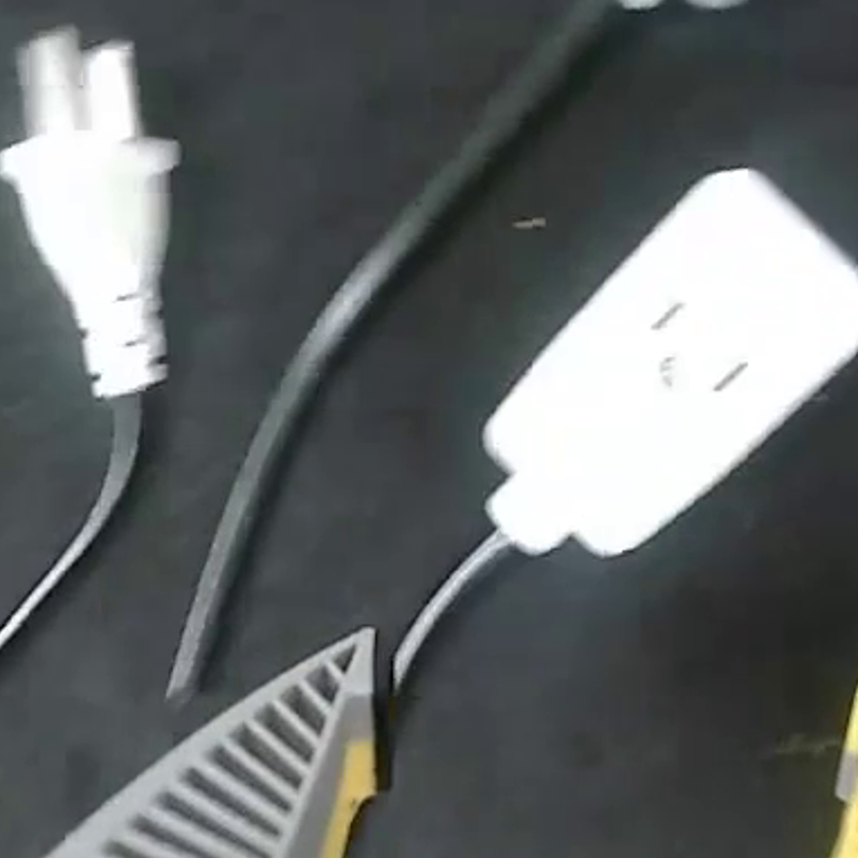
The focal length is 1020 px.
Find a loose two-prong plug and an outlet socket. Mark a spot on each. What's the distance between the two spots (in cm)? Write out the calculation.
Loose two-prong plug: pixel (90, 178), depth ≈ 15.9 cm
Outlet socket: pixel (686, 358), depth ≈ 14.2 cm
Difference in the image plane ≈ 9.3 cm
Depth difference = 15.9 - 14.2 = 1.7 cm
Straight-line distance = sqrt(difference in the image plane^2 + depth difference^2) = sqrt(9.3^2 + 1.7^2) = 9.5 cm
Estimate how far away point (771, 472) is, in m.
0.160
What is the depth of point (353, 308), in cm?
16.8
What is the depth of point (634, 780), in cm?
16.5
